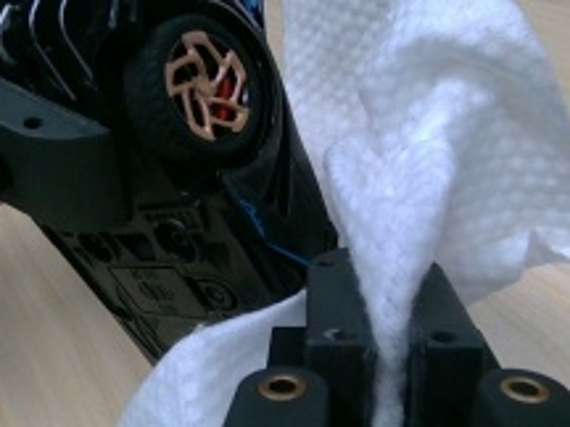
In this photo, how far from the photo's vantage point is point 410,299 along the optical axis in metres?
0.086

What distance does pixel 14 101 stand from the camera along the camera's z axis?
101 millimetres

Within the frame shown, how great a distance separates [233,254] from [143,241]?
0.022 m

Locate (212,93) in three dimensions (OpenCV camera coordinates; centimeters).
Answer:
(-1.4, -2.3, 11.4)

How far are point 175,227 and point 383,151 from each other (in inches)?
1.98

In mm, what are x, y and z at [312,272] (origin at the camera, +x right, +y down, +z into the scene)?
(5, 10, 95)

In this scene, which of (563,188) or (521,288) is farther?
(521,288)

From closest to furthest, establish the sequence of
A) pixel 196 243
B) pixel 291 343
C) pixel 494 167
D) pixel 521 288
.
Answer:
pixel 291 343 → pixel 494 167 → pixel 196 243 → pixel 521 288

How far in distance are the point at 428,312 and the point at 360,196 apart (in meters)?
0.026

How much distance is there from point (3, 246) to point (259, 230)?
20.7 centimetres

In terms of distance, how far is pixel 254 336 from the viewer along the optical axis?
10.3cm

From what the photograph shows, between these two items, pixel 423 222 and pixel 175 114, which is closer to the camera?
pixel 423 222

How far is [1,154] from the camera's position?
102mm

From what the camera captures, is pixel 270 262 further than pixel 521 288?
No

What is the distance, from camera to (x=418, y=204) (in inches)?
3.54

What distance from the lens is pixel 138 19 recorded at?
0.107m

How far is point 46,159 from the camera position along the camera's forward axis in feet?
0.321

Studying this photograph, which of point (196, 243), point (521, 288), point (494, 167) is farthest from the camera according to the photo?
point (521, 288)

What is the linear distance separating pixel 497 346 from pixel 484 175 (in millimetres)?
106

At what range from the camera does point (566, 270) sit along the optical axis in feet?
0.687

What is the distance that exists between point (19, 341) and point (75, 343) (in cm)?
2.6

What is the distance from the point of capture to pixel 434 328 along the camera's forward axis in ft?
0.249

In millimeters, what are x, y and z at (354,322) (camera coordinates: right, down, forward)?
(10, 15, 79)
